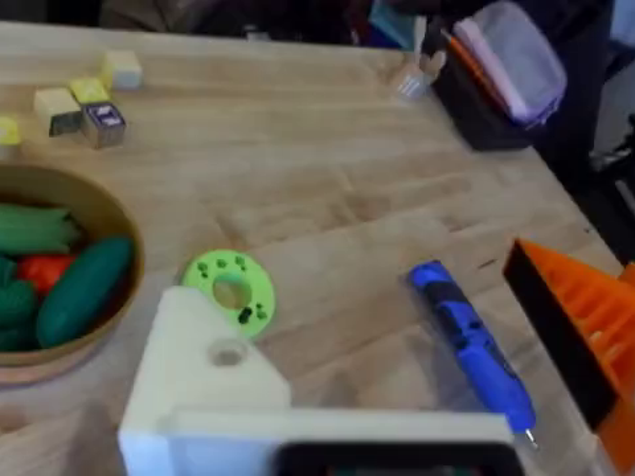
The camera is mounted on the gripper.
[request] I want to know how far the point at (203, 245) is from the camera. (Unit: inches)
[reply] Around 18.3 inches.
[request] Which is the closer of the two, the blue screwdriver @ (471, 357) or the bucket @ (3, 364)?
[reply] Pretty sure it's the bucket.
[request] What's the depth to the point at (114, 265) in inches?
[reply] It's roughly 12.2 inches from the lens.
